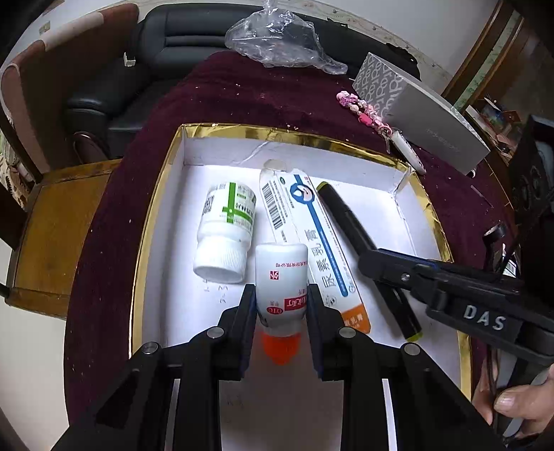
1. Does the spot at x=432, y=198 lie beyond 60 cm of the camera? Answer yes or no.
no
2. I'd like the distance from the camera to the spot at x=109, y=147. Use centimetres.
71.8 cm
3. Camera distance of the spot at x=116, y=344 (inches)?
3.5 in
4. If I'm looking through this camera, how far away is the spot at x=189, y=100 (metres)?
0.219 m
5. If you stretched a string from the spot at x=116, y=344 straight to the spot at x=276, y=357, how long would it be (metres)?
0.099 m
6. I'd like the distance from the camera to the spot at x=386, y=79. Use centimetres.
27.0 cm
